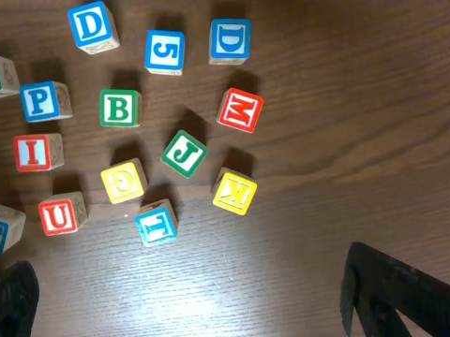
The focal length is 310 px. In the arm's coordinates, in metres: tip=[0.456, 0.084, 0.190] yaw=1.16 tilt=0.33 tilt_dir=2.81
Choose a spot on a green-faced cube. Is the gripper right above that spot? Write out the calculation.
Green-faced cube: at (185, 153)
Where the gripper would land: (187, 182)
Gap right in the picture ~ -0.002 m
Gap up in the picture ~ 0.030 m
Picture right, in the arm's axes = (cos(yaw), sin(yaw)) = (cos(1.16), sin(1.16)) = (0.399, 0.917)
Picture up, in the arm's axes = (-sin(yaw), cos(yaw)) = (-0.917, 0.399)
Move = gap right * picture right + gap up * picture up = -0.002 * (0.399, 0.917) + 0.030 * (-0.917, 0.399) = (-0.028, 0.010) m
Target = tip + move = (0.456, 0.084) + (-0.028, 0.010) = (0.428, 0.094) m
Length of the move = sqrt((-0.028)**2 + 0.010**2) = 0.030 m
Lined up (within 0.02 m)? 0.030 >= 0.02, so no
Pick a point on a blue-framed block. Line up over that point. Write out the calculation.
Blue-framed block: at (161, 212)
Where the gripper would land: (187, 182)
Gap right in the picture ~ -0.021 m
Gap up in the picture ~ -0.021 m
Picture right, in the arm's axes = (cos(yaw), sin(yaw)) = (cos(1.16), sin(1.16)) = (0.399, 0.917)
Picture up, in the arm's axes = (-sin(yaw), cos(yaw)) = (-0.917, 0.399)
Move = gap right * picture right + gap up * picture up = -0.021 * (0.399, 0.917) + (-0.021) * (-0.917, 0.399) = (0.011, -0.028) m
Target = tip + move = (0.456, 0.084) + (0.011, -0.028) = (0.467, 0.056) m
Length of the move = sqrt(0.011**2 + (-0.028)**2) = 0.030 m
Lined up before moving (within 0.02 m)? 0.030 >= 0.02, so no
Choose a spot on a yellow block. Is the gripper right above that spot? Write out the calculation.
Yellow block: at (236, 190)
Where the gripper would land: (187, 182)
Gap right in the picture ~ 0.043 m
Gap up in the picture ~ -0.001 m
Picture right, in the arm's axes = (cos(yaw), sin(yaw)) = (cos(1.16), sin(1.16)) = (0.399, 0.917)
Picture up, in the arm's axes = (-sin(yaw), cos(yaw)) = (-0.917, 0.399)
Move = gap right * picture right + gap up * picture up = 0.043 * (0.399, 0.917) + (-0.001) * (-0.917, 0.399) = (0.018, 0.039) m
Target = tip + move = (0.456, 0.084) + (0.018, 0.039) = (0.474, 0.123) m
Length of the move = sqrt(0.018**2 + 0.039**2) = 0.043 m
Lined up (within 0.02 m)? 0.043 >= 0.02, so no
